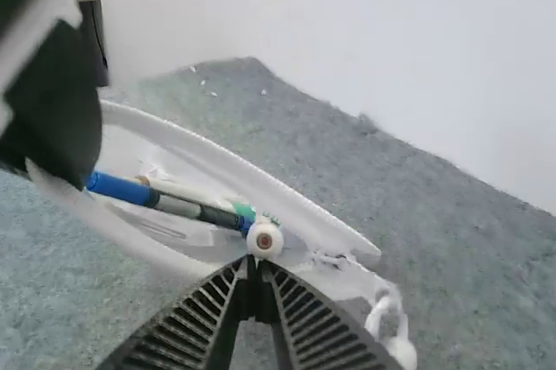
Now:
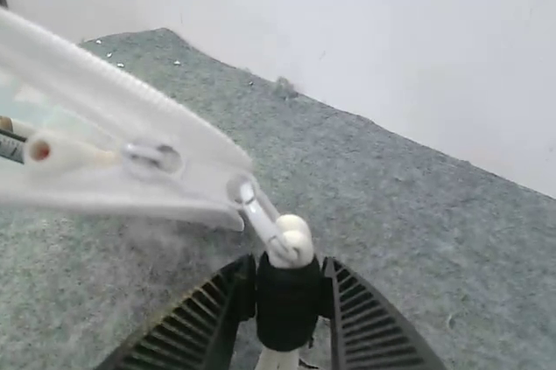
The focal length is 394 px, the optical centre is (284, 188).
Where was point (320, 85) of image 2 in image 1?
[401, 125]
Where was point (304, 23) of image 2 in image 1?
[391, 67]
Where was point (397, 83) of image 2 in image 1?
[480, 132]
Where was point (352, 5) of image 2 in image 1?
[441, 56]
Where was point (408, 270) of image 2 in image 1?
[489, 323]
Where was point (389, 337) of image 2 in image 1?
on the gripper
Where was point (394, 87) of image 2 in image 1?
[477, 134]
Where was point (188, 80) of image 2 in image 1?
[276, 112]
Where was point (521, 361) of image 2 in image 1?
out of view
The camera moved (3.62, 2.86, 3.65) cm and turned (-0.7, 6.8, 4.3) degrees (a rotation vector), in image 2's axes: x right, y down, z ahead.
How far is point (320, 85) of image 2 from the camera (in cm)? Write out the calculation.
Match in image 1: (401, 125)
Lens distortion: small
With the camera's turn undone = (401, 125) rotated by (0.7, -6.8, -4.3) degrees = (347, 115)
Shift in y = 115 − 85 = 30 px
Pixels from centre = 115 − 188 = -73 px
Depth = (focal length × move down − pixels from centre × move ahead) ÷ shift = (394 × 2.86 − (-73) × 3.65) ÷ 30 = (1126.84 − (-266.45)) ÷ 30 = 1393.29 ÷ 30 = 46.4 cm
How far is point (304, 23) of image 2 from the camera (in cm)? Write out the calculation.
Match in image 1: (391, 67)
Lens distortion: small
With the camera's turn undone = (391, 67) rotated by (0.7, -6.8, -4.3) degrees = (333, 59)
Shift in y = 59 − 23 = 36 px
Pixels from centre = 59 − 188 = -129 px
Depth = (focal length × move down − pixels from centre × move ahead) ÷ shift = (394 × 2.86 − (-129) × 3.65) ÷ 36 = (1126.84 − (-470.85)) ÷ 36 = 1597.69 ÷ 36 = 44.4 cm
